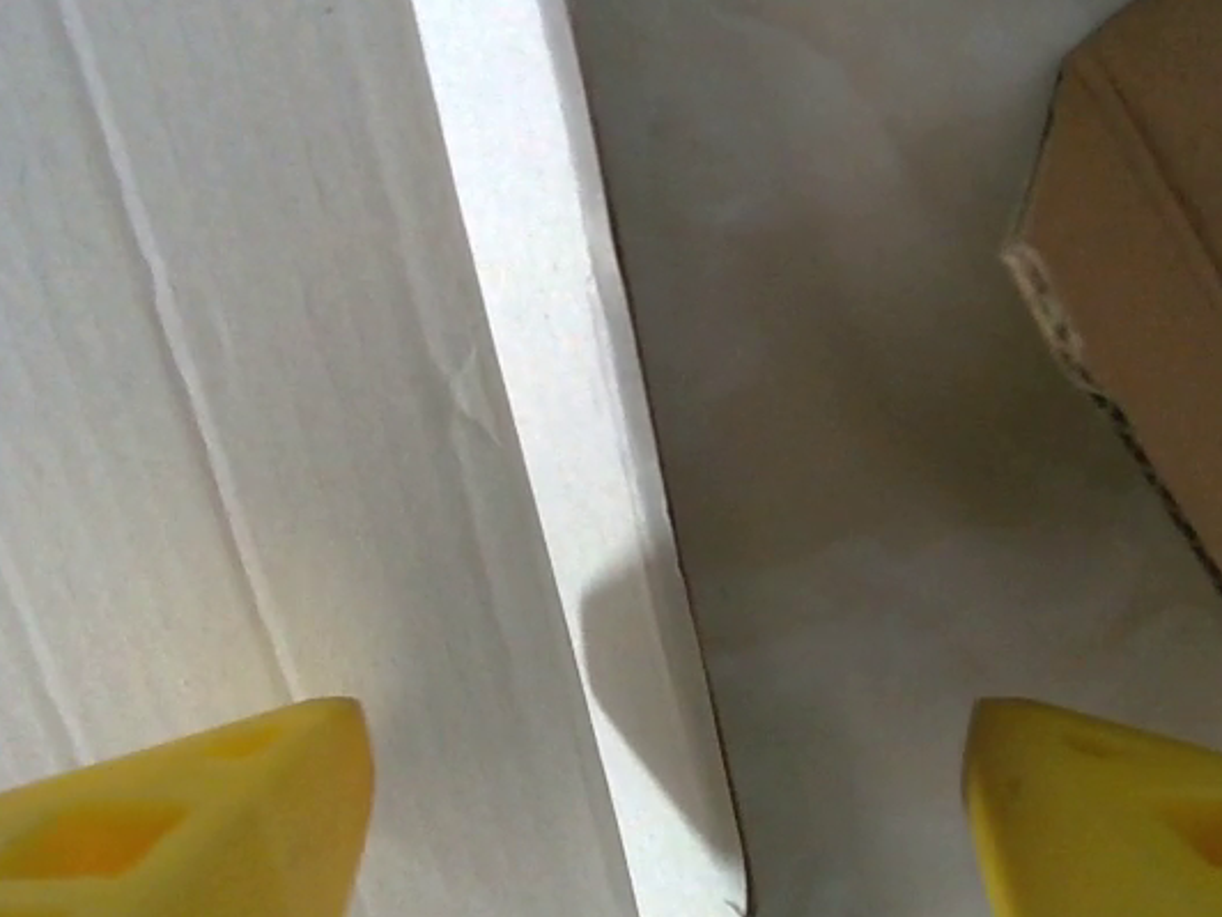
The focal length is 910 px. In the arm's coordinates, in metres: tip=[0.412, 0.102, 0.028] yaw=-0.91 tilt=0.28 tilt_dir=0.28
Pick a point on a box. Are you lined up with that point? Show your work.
Box: at (1202, 253)
Spot straight below the gripper: (653, 661)
Offset right in the picture ≈ 0.064 m
Offset up in the picture ≈ 0.049 m
Picture right, in the arm's axes = (cos(yaw), sin(yaw)) = (cos(-0.91), sin(-0.91)) = (0.614, -0.790)
Picture up, in the arm's axes = (-sin(yaw), cos(yaw)) = (0.790, 0.614)
Move = offset right × picture right + offset up × picture up = 0.064 × (0.614, -0.790) + 0.049 × (0.790, 0.614) = (0.078, -0.020) m
New position = tip + move = (0.412, 0.102) + (0.078, -0.020) = (0.490, 0.082) m
Length of the move = √(0.078² + (-0.020)²) = 0.081 m
Lined up (within 0.02 m)? 0.081 ≥ 0.02, so no
